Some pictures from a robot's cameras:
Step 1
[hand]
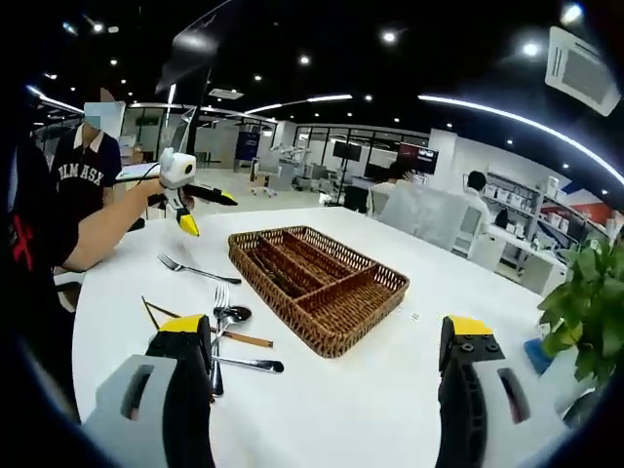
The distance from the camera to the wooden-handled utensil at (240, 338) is 24.5 cm.
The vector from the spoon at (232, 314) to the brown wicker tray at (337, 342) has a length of 16.2 cm.
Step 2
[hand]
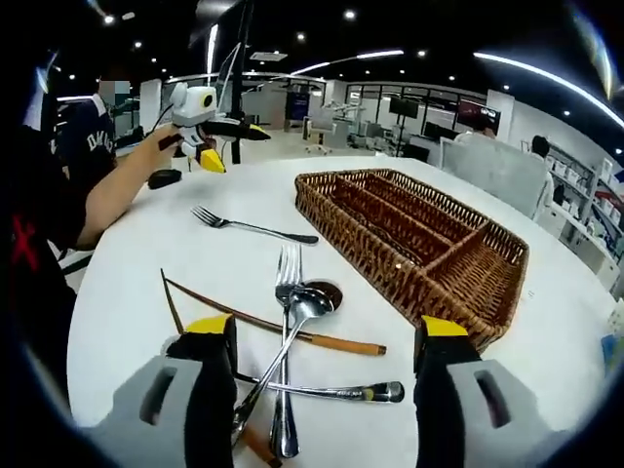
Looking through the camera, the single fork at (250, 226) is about 28.0 cm away.
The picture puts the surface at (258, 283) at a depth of 20.0 cm.
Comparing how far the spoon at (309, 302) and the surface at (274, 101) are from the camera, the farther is the surface at (274, 101).
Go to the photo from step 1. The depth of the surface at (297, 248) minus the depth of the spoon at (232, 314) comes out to 24.7 cm.
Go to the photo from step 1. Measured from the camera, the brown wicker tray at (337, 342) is 23.8 cm away.
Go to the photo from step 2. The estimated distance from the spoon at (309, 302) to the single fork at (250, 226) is 15.8 cm.
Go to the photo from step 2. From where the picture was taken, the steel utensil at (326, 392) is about 11.2 cm away.
